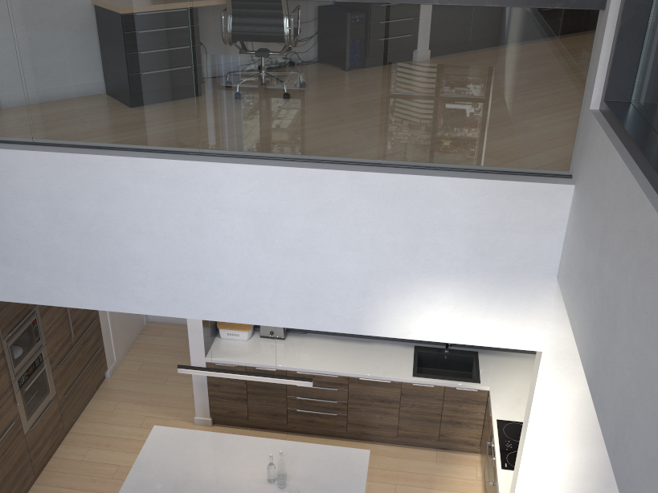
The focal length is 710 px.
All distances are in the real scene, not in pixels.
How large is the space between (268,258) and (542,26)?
192 centimetres

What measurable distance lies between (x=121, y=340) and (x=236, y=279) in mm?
4421

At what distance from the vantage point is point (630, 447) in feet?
8.14

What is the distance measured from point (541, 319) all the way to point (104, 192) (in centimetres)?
263

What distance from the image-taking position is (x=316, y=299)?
14.0ft

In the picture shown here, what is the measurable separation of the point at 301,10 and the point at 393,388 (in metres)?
4.05

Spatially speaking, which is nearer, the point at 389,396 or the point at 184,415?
the point at 389,396

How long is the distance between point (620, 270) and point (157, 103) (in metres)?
2.54

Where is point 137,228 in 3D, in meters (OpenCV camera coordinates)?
(-1.13, -0.11, 4.21)

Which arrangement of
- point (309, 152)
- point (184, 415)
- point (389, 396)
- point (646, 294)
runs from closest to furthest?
1. point (646, 294)
2. point (309, 152)
3. point (389, 396)
4. point (184, 415)

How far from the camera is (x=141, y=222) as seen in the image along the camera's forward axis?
4.19 m

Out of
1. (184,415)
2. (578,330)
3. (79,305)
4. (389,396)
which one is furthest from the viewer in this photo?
(184,415)

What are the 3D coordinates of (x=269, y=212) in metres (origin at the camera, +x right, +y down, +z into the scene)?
(-0.34, -0.19, 4.04)

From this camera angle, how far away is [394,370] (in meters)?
6.74

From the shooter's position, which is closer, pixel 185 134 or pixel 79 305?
pixel 185 134

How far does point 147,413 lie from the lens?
739 centimetres

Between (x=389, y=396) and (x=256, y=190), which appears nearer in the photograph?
(x=256, y=190)

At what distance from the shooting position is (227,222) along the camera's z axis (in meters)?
4.11

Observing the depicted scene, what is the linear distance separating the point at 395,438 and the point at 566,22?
4.65m

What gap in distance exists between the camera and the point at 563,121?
369 centimetres

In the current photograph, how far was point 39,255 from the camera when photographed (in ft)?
14.4

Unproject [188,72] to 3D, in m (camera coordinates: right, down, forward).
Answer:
(-0.76, -0.93, 3.85)

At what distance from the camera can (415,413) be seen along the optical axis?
6795 mm
